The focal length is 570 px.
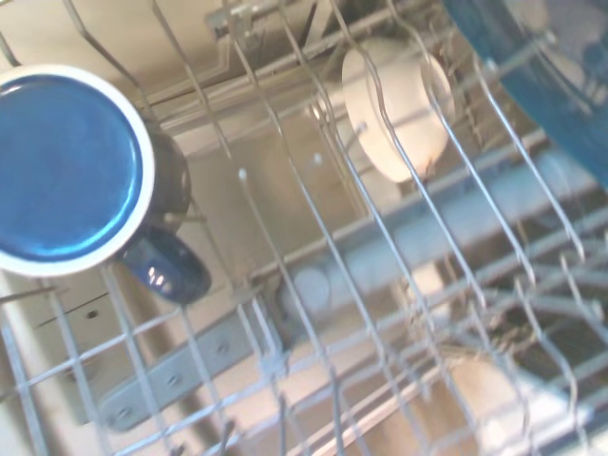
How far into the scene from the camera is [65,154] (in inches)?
9.24

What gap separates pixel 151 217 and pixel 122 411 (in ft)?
0.570

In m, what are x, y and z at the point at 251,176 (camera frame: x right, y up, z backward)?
(-0.068, 0.061, -0.633)

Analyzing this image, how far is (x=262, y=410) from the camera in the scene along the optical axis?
61.9 centimetres

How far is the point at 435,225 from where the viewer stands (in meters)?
0.345

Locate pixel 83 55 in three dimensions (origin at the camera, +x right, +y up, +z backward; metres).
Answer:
(-0.217, 0.167, -0.544)

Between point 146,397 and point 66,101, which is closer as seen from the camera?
point 66,101

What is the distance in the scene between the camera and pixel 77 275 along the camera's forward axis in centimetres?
54.4

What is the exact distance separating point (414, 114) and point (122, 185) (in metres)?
0.389

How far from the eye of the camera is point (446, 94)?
1.987 ft

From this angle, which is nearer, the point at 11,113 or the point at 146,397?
the point at 11,113

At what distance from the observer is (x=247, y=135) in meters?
0.631

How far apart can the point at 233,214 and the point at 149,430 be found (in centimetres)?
23.6

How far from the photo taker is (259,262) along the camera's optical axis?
2.063 feet

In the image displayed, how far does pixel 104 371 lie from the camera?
0.542m

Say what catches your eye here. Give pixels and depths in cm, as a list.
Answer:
- handle [163, 268]: 25.6 cm

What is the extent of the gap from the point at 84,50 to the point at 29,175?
35.3 centimetres

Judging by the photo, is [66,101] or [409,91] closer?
[66,101]
